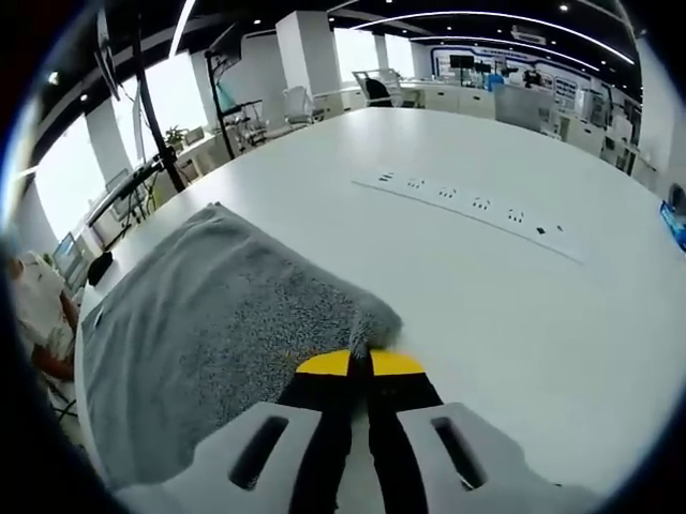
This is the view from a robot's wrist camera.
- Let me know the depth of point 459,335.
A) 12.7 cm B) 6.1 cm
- A
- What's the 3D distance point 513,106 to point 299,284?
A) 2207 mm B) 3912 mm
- A
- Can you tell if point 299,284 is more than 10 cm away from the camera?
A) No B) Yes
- B
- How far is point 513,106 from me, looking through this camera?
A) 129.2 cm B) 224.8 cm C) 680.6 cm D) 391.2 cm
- A
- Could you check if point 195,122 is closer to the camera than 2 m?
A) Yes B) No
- B
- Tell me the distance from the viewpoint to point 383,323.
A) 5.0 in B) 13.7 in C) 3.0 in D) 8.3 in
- A
